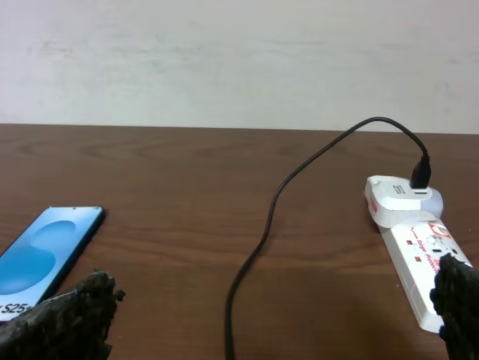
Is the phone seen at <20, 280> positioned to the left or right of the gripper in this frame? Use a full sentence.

Relative to the end effector, the phone seen at <20, 280> falls on the left.

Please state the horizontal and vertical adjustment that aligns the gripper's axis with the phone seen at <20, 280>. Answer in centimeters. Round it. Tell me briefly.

It's 22 centimeters left and 14 centimeters down.

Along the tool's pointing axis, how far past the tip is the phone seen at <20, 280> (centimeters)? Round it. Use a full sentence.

For the fingertips to be even with the phone seen at <20, 280>, the arm must advance 15 centimeters.

